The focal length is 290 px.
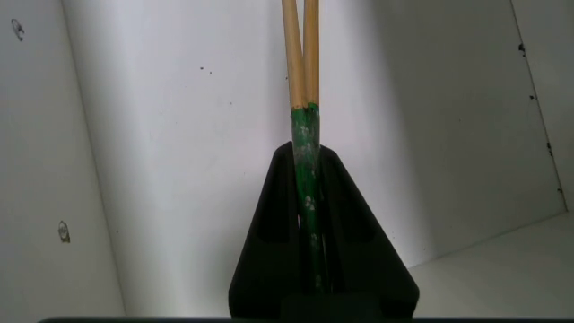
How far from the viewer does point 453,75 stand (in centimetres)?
26.9

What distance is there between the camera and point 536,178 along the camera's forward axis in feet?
0.910

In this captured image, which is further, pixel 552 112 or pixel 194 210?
pixel 552 112

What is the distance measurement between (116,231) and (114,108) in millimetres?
87

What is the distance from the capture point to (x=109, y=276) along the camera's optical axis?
187 mm

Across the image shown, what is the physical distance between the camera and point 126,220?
0.203 meters

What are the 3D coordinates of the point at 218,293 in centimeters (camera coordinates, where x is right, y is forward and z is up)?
(-4.8, 21.0, -9.5)

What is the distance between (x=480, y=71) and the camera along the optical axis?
0.275m

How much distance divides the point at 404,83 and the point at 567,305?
185mm

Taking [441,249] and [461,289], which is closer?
[461,289]

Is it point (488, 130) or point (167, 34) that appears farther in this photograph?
point (488, 130)

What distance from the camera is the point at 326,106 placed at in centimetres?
24.0

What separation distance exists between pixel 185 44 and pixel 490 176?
0.291m

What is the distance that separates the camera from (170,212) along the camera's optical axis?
0.209 meters

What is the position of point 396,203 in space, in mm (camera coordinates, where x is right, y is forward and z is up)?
(96, 246, -35)

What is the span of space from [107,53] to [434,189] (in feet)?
0.932

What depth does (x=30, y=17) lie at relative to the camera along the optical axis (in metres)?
0.160

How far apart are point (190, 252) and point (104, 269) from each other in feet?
0.175

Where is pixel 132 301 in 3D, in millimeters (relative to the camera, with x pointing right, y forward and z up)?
(-105, 199, -96)

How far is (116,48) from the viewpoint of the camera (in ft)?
0.687

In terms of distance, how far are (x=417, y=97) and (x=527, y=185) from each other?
0.141 meters
